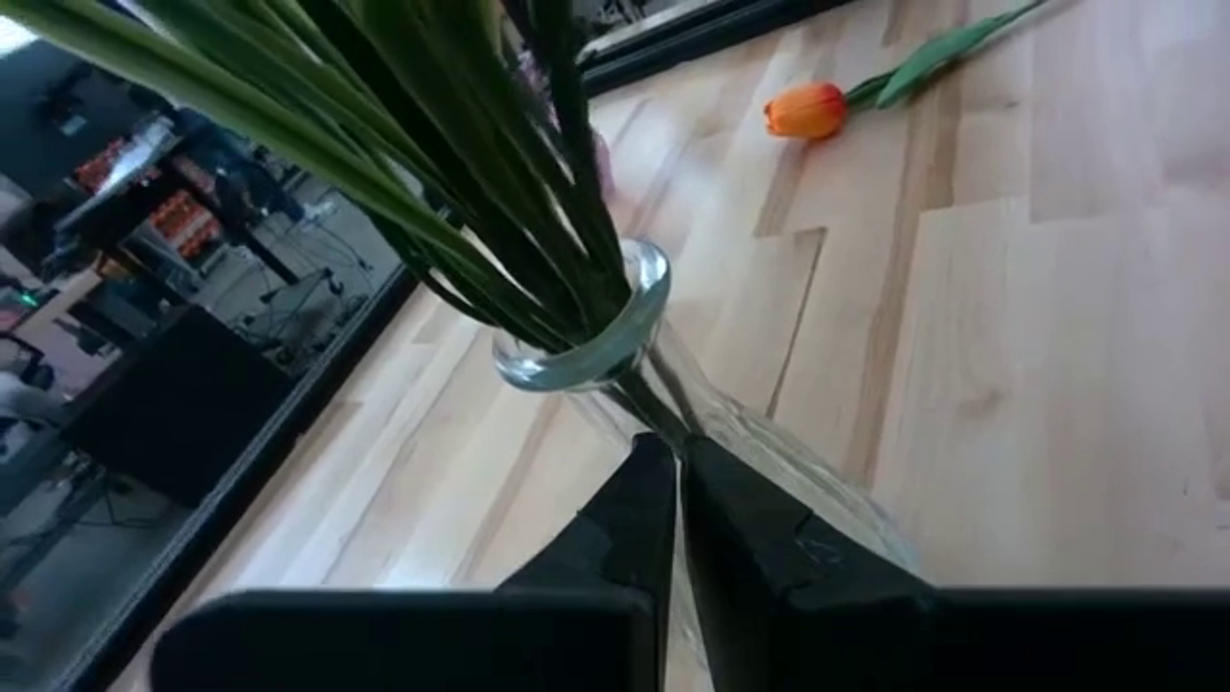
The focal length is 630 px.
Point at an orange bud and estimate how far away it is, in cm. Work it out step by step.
Pixel: (804, 114)
Edges: (763, 110), (846, 110)
Span in pixels = 846 − 763 = 83 px
Physical span ≈ 4.7 cm
Depth = focal length × physical span ÷ span in pixels = 630 × 4.7 ÷ 83 = 35.7 cm
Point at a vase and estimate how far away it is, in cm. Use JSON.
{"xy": [629, 377], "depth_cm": 10.3}
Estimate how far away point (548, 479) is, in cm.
29.7
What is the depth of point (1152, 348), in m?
0.196
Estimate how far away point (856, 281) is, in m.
0.282
